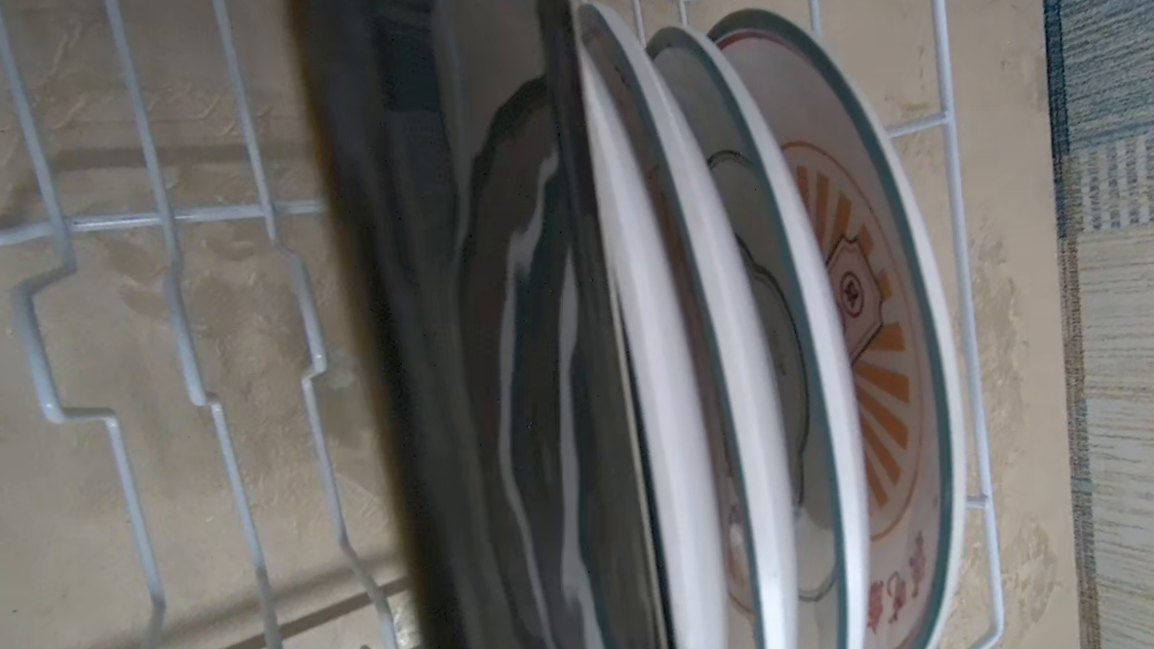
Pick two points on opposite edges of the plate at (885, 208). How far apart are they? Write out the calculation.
Real size: about 12.8 cm
Edge pixels: (795, 24), (938, 636)
Size in the image = sqrt((938 - 795)^2 + (636 - 24)^2) = 628 px
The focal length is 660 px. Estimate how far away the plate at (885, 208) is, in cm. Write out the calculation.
Distance from the camera = focal length * real size / size in the image = 660 * 12.8 / 628 = 13.5 cm
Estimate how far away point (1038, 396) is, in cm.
51.7
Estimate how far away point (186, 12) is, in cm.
20.6
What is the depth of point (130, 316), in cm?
20.2
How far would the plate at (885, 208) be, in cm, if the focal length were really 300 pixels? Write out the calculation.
Distance from the camera = focal length * real size / size in the image = 300 * 12.8 / 628 = 6.1 cm
